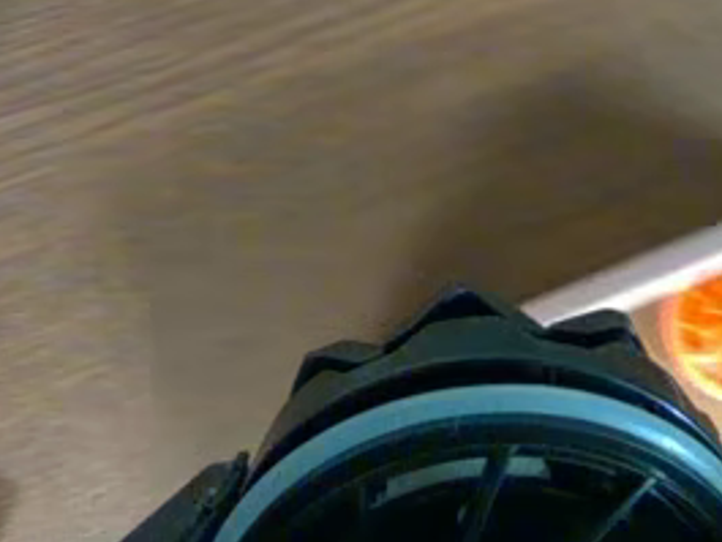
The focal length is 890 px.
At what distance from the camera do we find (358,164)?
1.024 feet

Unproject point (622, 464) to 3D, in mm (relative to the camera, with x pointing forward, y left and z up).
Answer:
(71, -21, -16)

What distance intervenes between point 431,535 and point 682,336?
22.1cm

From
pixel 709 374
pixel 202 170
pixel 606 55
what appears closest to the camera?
pixel 709 374

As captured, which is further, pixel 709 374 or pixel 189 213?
pixel 189 213

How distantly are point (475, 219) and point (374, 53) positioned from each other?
0.226ft

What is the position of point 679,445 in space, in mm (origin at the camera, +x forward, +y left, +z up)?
(72, -27, -15)

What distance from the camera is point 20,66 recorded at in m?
0.331

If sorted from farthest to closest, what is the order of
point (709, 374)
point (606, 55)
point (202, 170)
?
point (202, 170), point (606, 55), point (709, 374)

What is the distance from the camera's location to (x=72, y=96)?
32.8cm

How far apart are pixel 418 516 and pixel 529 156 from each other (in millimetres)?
242

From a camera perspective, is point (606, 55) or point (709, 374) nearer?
point (709, 374)

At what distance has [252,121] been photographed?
1.044 feet

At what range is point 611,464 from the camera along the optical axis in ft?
0.232

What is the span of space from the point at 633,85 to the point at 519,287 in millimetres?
81

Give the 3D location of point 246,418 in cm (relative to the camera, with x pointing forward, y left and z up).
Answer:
(31.9, 3.7, -5.0)

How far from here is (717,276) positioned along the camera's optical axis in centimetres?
26.8

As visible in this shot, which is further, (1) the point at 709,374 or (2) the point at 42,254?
(2) the point at 42,254

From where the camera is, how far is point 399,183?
1.017ft

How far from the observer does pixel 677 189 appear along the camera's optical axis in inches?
11.57

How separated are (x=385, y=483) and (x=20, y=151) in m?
0.290

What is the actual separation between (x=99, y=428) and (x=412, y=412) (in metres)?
0.272

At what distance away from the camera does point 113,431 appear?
12.85 inches
